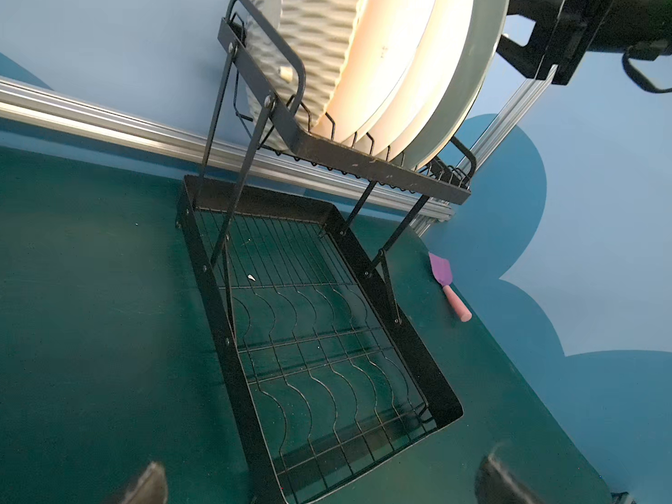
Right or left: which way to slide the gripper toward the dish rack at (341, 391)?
Right!
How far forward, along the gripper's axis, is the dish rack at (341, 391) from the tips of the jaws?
25.1 centimetres.
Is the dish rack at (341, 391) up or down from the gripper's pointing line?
Down.
